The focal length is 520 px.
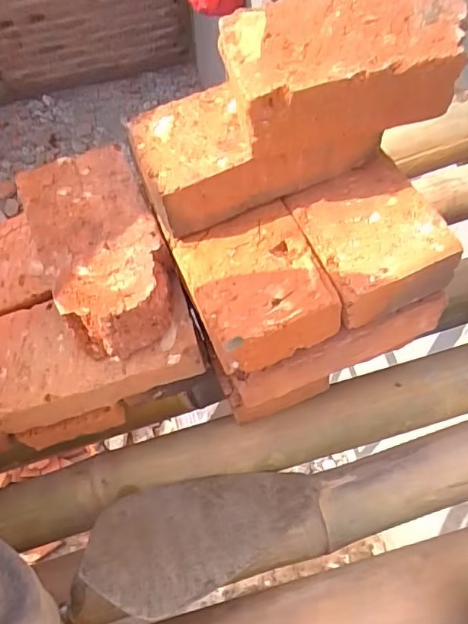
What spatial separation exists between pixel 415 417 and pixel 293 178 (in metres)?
0.214

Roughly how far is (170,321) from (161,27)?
8.322 ft

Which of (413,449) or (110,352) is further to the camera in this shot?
(413,449)

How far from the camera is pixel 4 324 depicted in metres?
0.377

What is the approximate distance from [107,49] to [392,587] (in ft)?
8.427

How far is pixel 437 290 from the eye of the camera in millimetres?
343

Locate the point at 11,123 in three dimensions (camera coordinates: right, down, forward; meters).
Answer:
(-1.042, -0.879, 2.521)

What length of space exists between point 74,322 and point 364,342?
0.194m

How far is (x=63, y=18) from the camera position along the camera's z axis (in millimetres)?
2171

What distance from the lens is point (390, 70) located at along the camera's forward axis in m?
0.284

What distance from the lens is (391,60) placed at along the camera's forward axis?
11.17 inches

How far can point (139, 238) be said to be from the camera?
1.131 ft

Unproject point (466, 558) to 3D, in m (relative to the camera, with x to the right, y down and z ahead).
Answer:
(0.166, 0.176, 0.353)

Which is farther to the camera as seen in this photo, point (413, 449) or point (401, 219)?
point (413, 449)

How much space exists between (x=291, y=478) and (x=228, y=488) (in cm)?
5.2

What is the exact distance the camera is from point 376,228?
1.092 feet

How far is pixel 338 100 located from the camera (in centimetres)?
29.2

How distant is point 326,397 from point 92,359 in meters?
0.187

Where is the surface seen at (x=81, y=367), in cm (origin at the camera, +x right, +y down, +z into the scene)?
(-10.6, 3.9, 35.6)

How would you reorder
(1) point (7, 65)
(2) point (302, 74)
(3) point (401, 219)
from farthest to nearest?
(1) point (7, 65) > (3) point (401, 219) > (2) point (302, 74)

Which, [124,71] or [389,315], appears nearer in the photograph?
[389,315]

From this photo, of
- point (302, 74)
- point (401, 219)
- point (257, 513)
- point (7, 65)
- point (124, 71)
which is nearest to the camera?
point (302, 74)

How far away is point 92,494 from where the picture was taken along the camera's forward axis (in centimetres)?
39.2
